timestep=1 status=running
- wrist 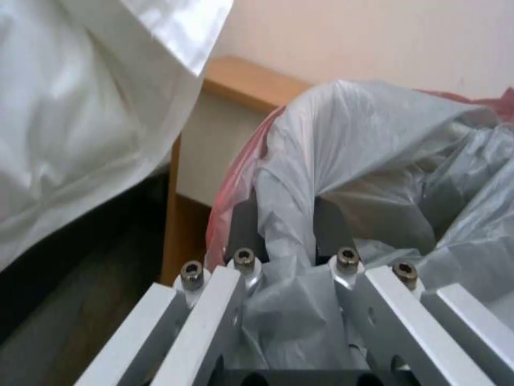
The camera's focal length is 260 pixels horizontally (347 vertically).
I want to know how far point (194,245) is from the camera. It's 0.669 metres away.
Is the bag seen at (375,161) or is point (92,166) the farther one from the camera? Point (92,166) is more distant.
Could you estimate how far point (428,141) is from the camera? I'd estimate 0.138 metres.
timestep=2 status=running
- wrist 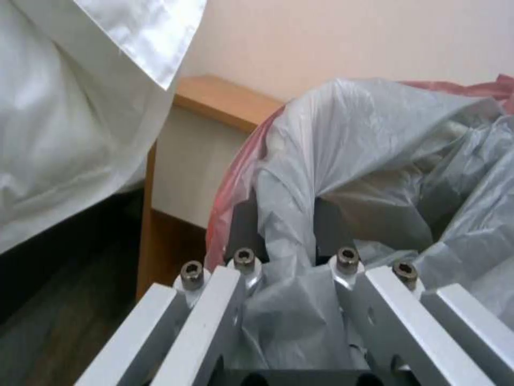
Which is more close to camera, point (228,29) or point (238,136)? Closer: point (238,136)
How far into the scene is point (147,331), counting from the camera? Looks like 0.072 metres.
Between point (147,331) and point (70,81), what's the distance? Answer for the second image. That's roughly 0.253 metres.
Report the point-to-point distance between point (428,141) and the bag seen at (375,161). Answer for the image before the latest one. Just about 0.035 metres.
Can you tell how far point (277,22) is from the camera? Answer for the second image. 0.662 metres or so.
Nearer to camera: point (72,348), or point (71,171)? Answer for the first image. Point (71,171), I think.
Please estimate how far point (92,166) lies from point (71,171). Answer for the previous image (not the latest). I get 0.021 metres.
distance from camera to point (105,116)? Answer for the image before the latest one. Depth: 0.253 metres.
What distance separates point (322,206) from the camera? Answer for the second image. Maybe 0.130 metres.
